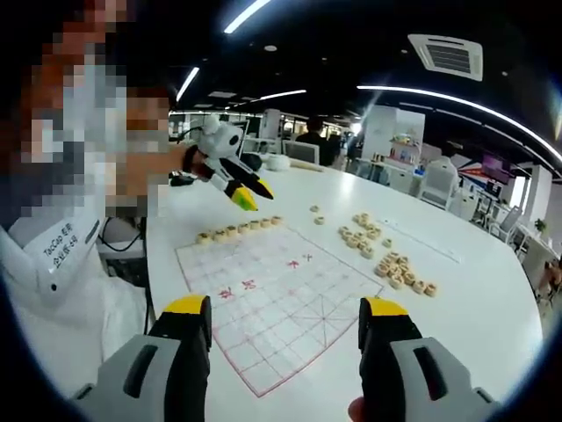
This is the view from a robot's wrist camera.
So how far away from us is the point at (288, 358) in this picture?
The camera's distance to the point at (288, 358) comes out to 152 mm.
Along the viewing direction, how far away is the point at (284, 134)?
Along the camera's viewing axis, the point at (284, 134) is 5108 mm out.
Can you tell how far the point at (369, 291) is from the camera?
From the viewpoint of this photo, the point at (369, 291) is 253 mm away.
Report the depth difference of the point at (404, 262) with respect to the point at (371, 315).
Measured from the camera, the point at (404, 262) sits behind the point at (371, 315) by 224 mm.
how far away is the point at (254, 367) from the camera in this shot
The camera sees the point at (254, 367) at a depth of 137 mm.
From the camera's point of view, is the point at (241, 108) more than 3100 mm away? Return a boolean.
True
